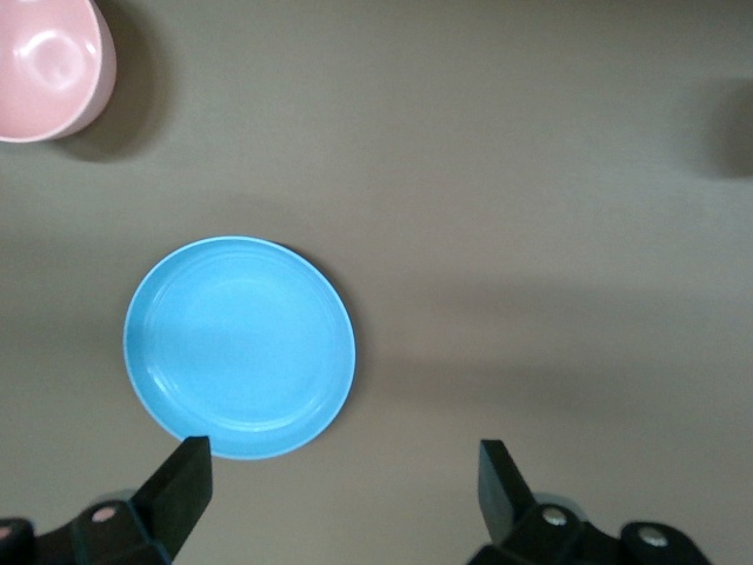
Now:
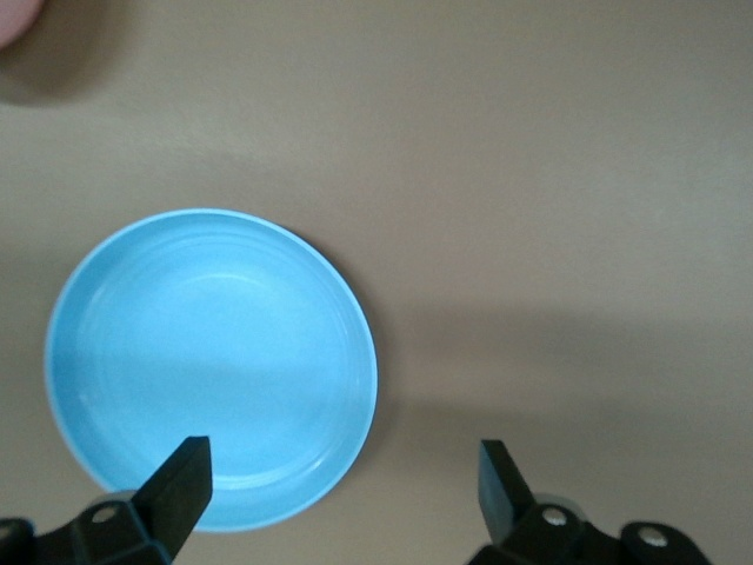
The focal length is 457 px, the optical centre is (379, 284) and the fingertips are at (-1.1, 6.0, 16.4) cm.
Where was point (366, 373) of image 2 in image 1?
[347, 346]
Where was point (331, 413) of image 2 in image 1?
[325, 375]
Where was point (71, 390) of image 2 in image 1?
[140, 363]
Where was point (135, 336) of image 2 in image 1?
[183, 324]
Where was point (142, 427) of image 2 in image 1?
[191, 389]
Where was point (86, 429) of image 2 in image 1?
[152, 389]
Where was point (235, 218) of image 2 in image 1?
[249, 241]
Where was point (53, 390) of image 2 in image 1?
[129, 363]
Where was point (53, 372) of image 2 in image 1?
[128, 352]
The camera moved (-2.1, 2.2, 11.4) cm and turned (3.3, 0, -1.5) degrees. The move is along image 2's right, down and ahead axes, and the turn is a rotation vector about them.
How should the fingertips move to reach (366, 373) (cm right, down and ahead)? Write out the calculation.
Same point in image 1: (347, 346)
Lens distortion: small
Corrected for the turn = (347, 346) rotated by (-3.3, 0, 1.5) degrees = (345, 372)
Shift in x = 345 - 366 = -21 px
Pixels from centre = 345 - 379 = -34 px
Depth = (focal length * move right - pixels from centre * move ahead) / shift = (457 * (-2.1) - (-34) * 11.4) / (-21) = (-959.7 - (-387.6)) / (-21) = -572.1 / (-21) = 27.2 cm
Right of the camera = (x - centre x) * depth / focal length = (366 - 379) * 27.2 / 457 = -0.8 cm
Down from the camera = (y - centre y) * depth / focal length = (373 - 284) * 27.2 / 457 = 5.3 cm
Offset = (right, down, depth) - fingertips = (-0.8, 5.3, 27.2) - (-1.1, 6.0, 16.4) = (0.3, -0.7, 10.8) cm
Between the fingers? no
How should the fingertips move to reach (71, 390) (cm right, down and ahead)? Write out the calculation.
Same point in image 1: (140, 363)
Lens distortion: small
Corrected for the turn = (140, 363) rotated by (-3.3, 0, 1.5) degrees = (135, 384)
Shift in x = 135 - 71 = 64 px
Pixels from centre = 135 - 379 = -244 px
Depth = (focal length * move right - pixels from centre * move ahead) / shift = (457 * (-2.1) - (-244) * 11.4) / 64 = (-959.7 - (-2781.6)) / 64 = 1821.9 / 64 = 28.5 cm
Right of the camera ≈ -19.5 cm
Down from the camera ≈ 6.7 cm
Offset = (right, down, depth) - fingertips = (-19.5, 6.7, 28.5) - (-1.1, 6.0, 16.4) = (-18.4, 0.7, 12.1) cm
Between the fingers? no
